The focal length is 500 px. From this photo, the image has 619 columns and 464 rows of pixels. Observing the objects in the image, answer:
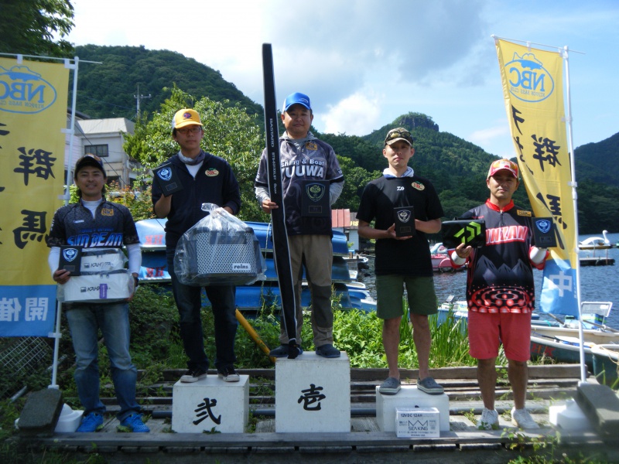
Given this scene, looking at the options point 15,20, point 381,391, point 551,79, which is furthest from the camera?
point 15,20

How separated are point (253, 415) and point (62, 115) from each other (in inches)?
115

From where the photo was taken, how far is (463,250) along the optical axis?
355 centimetres

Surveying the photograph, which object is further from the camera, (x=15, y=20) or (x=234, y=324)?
(x=15, y=20)

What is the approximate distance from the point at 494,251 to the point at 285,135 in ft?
6.07

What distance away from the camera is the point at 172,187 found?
3641mm

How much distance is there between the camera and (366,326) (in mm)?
6691

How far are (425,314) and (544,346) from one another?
4.75 meters

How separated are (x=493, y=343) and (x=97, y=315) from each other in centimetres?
289

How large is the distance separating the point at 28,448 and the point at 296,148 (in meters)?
2.84

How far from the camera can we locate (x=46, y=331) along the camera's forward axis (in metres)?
4.01

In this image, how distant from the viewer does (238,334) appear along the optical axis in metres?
5.91

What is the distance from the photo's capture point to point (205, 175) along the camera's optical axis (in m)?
3.87

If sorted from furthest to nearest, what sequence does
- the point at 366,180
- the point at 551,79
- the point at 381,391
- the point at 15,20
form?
the point at 366,180
the point at 15,20
the point at 551,79
the point at 381,391

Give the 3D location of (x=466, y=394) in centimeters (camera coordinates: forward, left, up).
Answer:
(450, -142, -146)

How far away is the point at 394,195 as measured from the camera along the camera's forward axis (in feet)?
12.7

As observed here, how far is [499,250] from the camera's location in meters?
3.65

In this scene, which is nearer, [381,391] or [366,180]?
[381,391]

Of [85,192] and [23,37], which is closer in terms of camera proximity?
[85,192]

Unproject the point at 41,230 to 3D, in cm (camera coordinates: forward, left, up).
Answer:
(405, 217, 1)

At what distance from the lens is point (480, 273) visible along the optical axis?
3.65 meters

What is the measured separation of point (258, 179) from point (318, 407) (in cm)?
182

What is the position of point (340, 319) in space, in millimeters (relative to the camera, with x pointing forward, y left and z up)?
(6832, -428, -1201)
